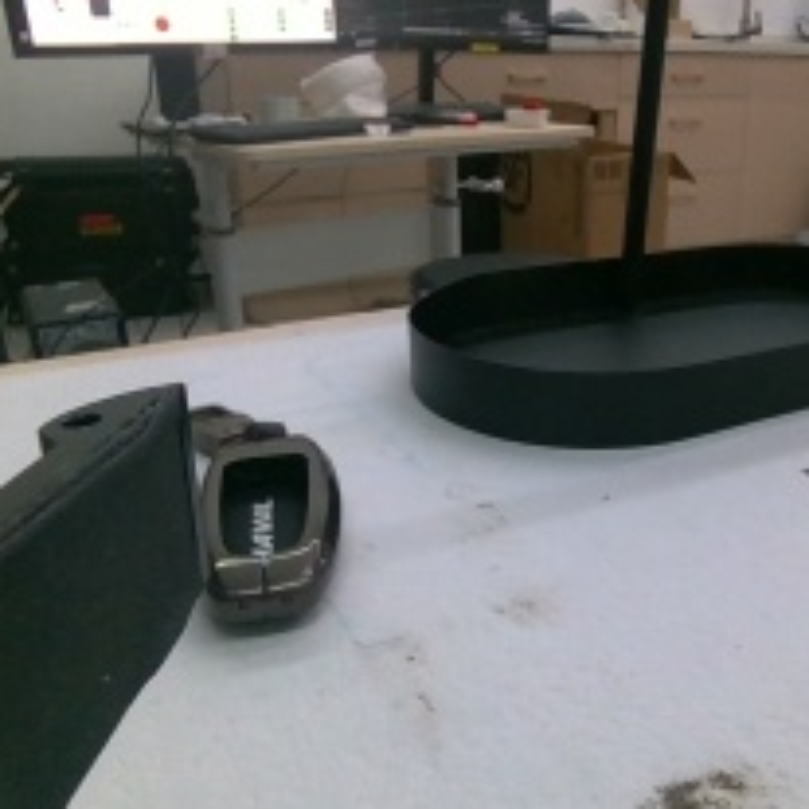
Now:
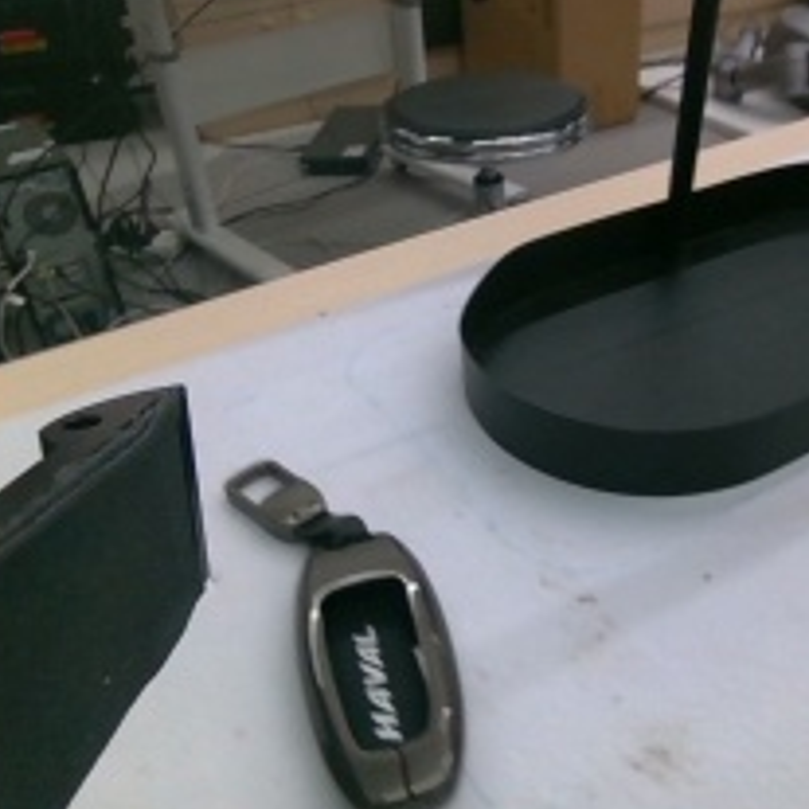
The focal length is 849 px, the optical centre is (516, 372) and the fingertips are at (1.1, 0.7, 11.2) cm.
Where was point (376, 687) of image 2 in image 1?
[261, 533]
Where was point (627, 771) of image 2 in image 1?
[489, 614]
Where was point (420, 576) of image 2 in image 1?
[325, 461]
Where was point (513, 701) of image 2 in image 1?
[394, 564]
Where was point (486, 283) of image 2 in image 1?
[443, 293]
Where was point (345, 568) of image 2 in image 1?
[255, 448]
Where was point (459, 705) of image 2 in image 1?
[333, 547]
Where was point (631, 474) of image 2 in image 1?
[550, 423]
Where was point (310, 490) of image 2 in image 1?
[244, 418]
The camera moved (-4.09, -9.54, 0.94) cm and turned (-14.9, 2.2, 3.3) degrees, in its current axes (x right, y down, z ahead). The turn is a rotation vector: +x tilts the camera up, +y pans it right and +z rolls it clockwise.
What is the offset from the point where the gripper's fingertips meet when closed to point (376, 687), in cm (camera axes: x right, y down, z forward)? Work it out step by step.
Same point in image 1: (261, 533)
Lens distortion: small
With the camera's turn undone = (261, 533) rotated by (14.9, -2.2, -3.3) degrees = (233, 326)
Shift in y = 326 - 687 = -361 px
Pixels from centre = 326 - 372 = -46 px
Depth = (focal length * move down - pixels from centre * move ahead) / shift = (849 * (-9.54) - (-46) * 0.94) / (-361) = (-8099.46 - (-43.24)) / (-361) = -8056.22 / (-361) = 22.3 cm
Right of the camera = (x - centre x) * depth / focal length = (376 - 516) * 22.3 / 849 = -3.7 cm
Down from the camera = (y - centre y) * depth / focal length = (687 - 372) * 22.3 / 849 = 8.3 cm
From the fingertips = (right, down, depth) - fingertips = (-3.7, 8.3, 22.3) - (1.1, 0.7, 11.2) = (-4.8, 7.6, 11.1) cm
Between the fingers? no
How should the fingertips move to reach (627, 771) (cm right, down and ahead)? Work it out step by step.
Same point in image 1: (489, 614)
Lens distortion: small
With the camera's turn undone = (489, 614) rotated by (14.9, -2.2, -3.3) degrees = (465, 389)
Shift in y = 389 - 771 = -382 px
Pixels from centre = 389 - 372 = 17 px
Depth = (focal length * move down - pixels from centre * move ahead) / shift = (849 * (-9.54) - 17 * 0.94) / (-382) = (-8099.46 - 15.98) / (-382) = -8115.44 / (-382) = 21.2 cm
Right of the camera = (x - centre x) * depth / focal length = (627 - 516) * 21.2 / 849 = 2.8 cm
Down from the camera = (y - centre y) * depth / focal length = (771 - 372) * 21.2 / 849 = 10.0 cm
From the fingertips = (right, down, depth) - fingertips = (2.8, 10.0, 21.2) - (1.1, 0.7, 11.2) = (1.7, 9.3, 10.0) cm
Between the fingers? no
